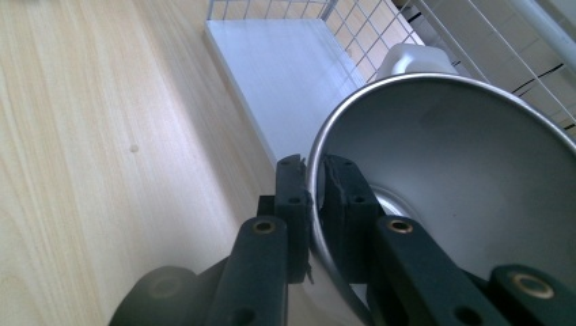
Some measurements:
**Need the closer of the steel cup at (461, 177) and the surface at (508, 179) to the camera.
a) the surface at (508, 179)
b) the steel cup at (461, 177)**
a

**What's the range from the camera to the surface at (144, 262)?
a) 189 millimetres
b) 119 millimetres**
a

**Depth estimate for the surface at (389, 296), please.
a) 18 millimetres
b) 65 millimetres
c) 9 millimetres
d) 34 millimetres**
b

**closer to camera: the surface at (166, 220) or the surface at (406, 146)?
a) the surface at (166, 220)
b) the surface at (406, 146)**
b

